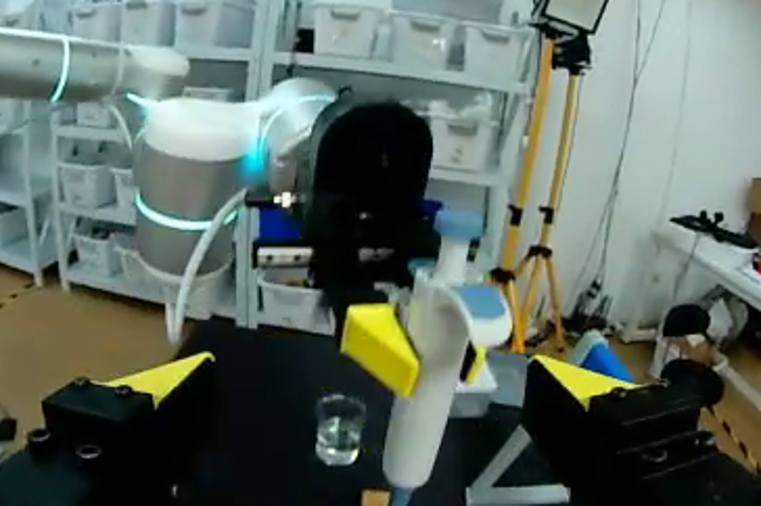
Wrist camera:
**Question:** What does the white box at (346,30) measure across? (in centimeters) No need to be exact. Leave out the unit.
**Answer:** 26

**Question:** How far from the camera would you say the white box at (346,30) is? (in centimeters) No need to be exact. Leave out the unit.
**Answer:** 175

